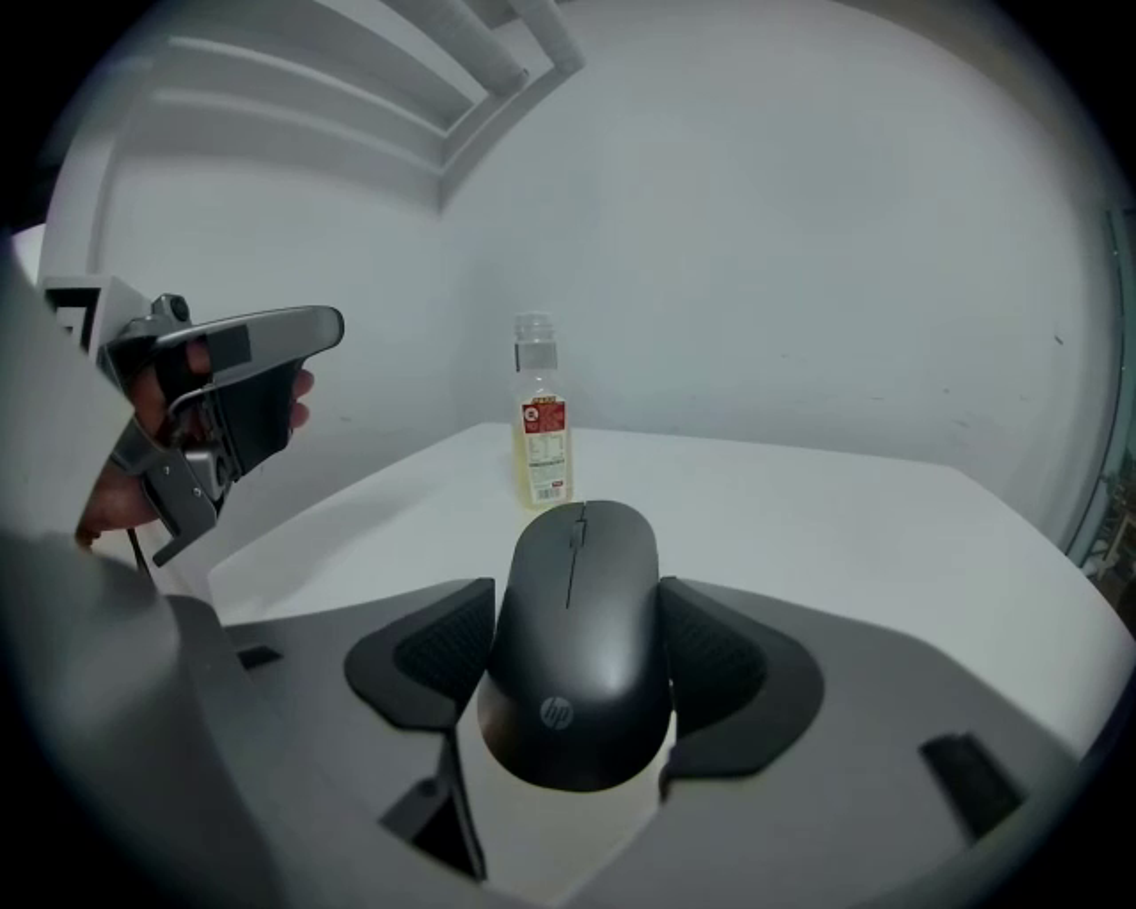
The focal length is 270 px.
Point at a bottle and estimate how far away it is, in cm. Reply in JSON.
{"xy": [542, 437], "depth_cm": 25.8}
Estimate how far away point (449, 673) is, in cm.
5.9
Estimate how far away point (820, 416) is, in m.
0.503
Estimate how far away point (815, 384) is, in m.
0.487
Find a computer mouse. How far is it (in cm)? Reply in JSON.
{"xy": [574, 702], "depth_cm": 5.6}
